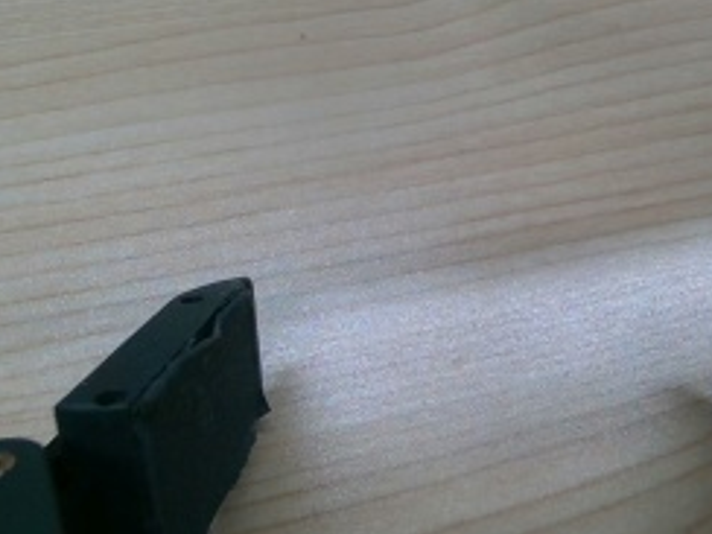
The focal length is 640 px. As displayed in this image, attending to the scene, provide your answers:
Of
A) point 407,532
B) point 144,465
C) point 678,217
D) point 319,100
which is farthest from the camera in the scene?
point 319,100

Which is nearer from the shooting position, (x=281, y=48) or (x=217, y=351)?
(x=217, y=351)

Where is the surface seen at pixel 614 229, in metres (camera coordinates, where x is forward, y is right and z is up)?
(0.117, 0.050, 0.007)

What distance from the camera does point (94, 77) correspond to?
0.490 feet

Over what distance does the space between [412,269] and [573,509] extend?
0.161 feet

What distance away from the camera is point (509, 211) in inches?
4.77

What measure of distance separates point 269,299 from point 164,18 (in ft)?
0.269

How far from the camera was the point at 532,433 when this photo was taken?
100 millimetres

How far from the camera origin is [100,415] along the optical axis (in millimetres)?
63

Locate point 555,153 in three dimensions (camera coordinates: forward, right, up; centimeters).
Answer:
(12.7, 4.1, 2.3)

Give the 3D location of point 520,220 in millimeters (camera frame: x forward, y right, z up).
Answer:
(120, 32, 9)

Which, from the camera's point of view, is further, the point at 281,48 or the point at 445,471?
the point at 281,48

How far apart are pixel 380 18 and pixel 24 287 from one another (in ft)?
0.313

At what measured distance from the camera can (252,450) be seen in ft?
0.342

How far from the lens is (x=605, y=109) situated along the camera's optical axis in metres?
0.132

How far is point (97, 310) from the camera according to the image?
0.391 ft

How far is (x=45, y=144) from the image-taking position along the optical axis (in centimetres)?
14.0

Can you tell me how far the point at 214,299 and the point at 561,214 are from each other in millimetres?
69

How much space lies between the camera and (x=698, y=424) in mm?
97

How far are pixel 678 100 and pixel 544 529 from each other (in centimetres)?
9.5

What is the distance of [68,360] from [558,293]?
8.7 centimetres

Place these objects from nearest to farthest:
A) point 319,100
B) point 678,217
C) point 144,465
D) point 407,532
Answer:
point 144,465 → point 407,532 → point 678,217 → point 319,100

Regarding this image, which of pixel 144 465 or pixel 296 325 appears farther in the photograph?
pixel 296 325
